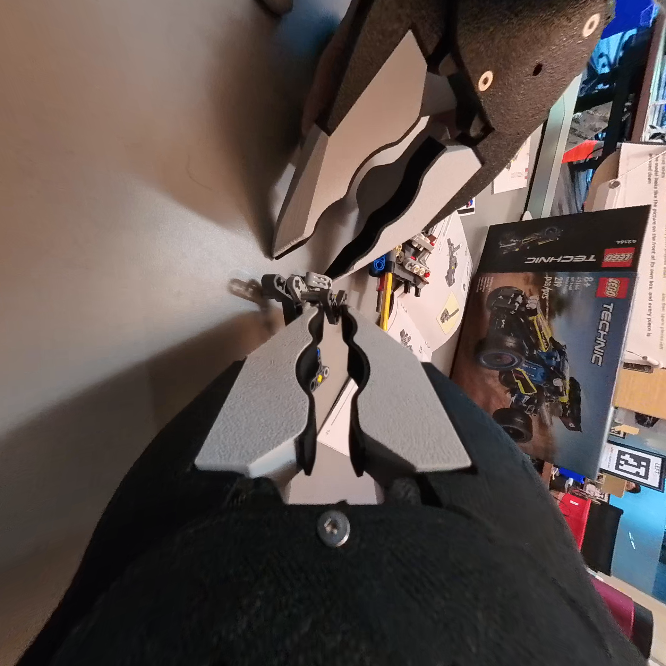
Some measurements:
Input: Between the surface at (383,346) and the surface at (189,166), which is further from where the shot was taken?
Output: The surface at (189,166).
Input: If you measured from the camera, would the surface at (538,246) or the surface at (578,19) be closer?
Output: The surface at (578,19).
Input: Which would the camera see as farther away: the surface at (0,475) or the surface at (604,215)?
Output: The surface at (604,215).
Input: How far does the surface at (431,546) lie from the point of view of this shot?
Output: 4.7 cm.
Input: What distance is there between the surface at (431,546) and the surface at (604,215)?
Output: 37.8 cm.
